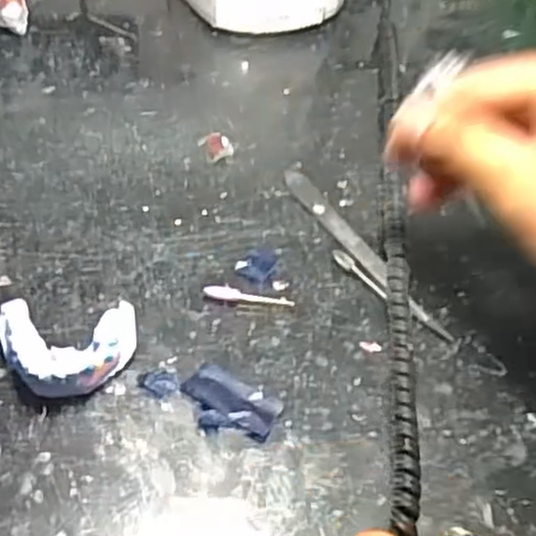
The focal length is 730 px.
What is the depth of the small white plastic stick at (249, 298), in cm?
37.1
